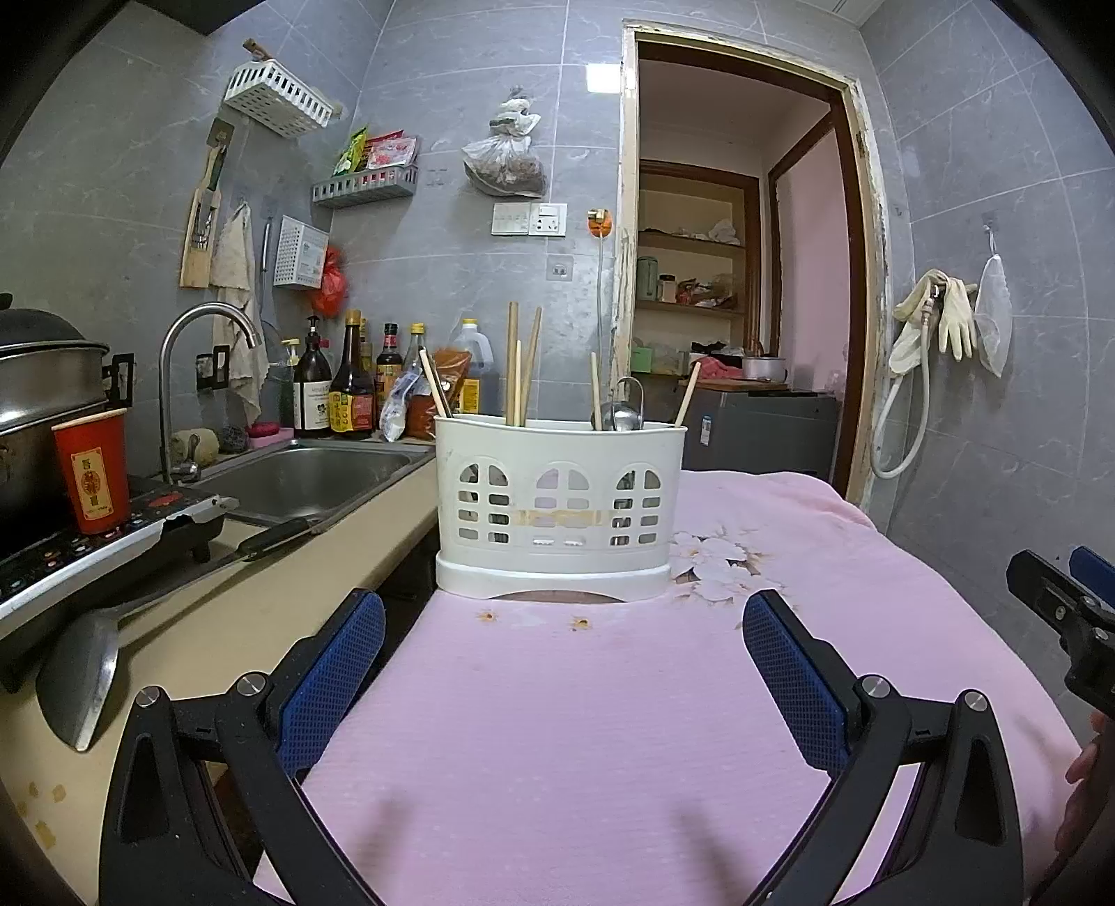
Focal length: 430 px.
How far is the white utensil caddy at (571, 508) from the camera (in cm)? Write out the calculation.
True span ≈ 17.4 cm
Edge pixels: (439, 506), (674, 510)
Apparent span = sqrt((674 - 439)^2 + (510 - 506)^2) = 235 px
Distance from the camera = focal length * true span / apparent span = 430 * 17.4 / 235 = 31.8 cm
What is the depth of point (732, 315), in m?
2.12
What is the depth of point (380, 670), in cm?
21.5
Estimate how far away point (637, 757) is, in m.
0.16
